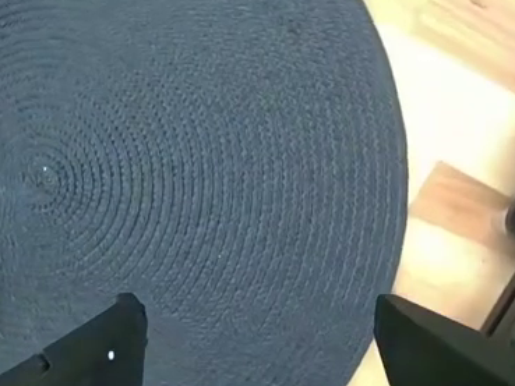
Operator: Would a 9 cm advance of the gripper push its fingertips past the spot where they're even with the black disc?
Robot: No.
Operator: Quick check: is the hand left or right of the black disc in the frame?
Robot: Right.
